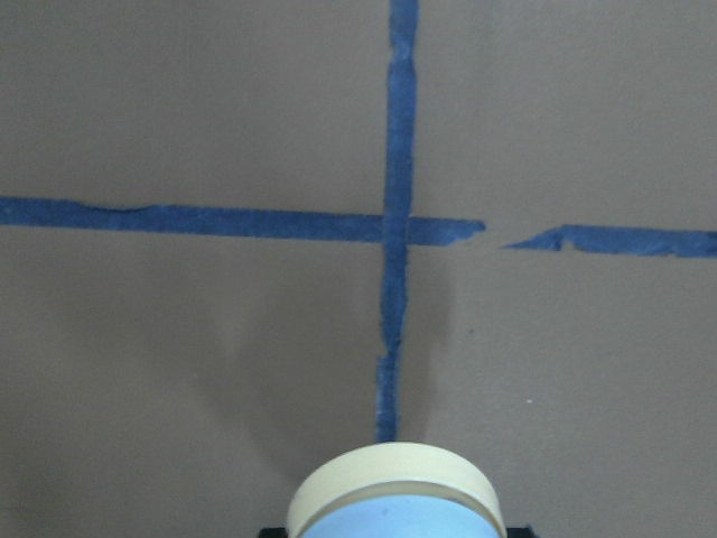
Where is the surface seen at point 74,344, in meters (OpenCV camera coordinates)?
(-0.107, 0.027, 0.195)

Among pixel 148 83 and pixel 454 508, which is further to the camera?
pixel 148 83

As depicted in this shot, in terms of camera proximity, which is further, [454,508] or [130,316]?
[130,316]

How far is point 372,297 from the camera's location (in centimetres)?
19.7

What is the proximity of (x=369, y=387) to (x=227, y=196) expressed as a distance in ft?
0.293

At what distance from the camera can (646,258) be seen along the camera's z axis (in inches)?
7.83

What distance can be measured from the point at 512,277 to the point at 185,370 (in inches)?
5.08

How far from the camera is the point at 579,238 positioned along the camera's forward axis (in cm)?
19.6

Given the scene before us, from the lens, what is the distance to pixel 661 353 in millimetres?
205

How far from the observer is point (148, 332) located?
195 mm

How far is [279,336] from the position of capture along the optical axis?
0.647 ft

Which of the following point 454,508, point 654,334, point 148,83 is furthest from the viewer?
point 654,334

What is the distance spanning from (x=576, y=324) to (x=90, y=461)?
196 mm

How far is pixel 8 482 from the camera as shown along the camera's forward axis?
20.2 cm

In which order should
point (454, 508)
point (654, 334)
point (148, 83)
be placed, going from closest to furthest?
1. point (454, 508)
2. point (148, 83)
3. point (654, 334)

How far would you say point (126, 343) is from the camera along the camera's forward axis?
7.70 inches

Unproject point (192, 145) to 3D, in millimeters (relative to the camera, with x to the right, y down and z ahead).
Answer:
(-59, -45, 185)

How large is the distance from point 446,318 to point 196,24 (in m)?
0.138

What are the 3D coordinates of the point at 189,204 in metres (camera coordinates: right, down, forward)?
(-0.061, -0.024, 0.188)

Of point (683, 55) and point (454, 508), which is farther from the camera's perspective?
point (683, 55)

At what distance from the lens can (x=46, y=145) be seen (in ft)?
0.604

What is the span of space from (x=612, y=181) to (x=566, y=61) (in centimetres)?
4.7

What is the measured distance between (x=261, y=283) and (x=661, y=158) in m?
0.156
